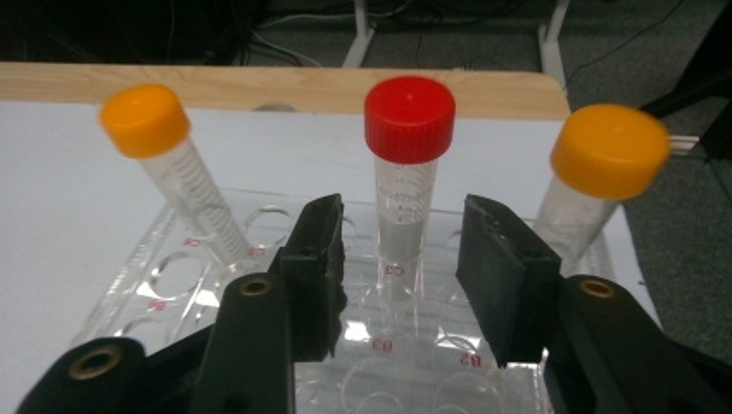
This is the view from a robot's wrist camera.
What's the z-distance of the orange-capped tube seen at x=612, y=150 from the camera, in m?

Maybe 0.077 m.

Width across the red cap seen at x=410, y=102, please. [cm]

1.9 cm or so.

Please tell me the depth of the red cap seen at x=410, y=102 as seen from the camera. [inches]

It's 3.2 in away.

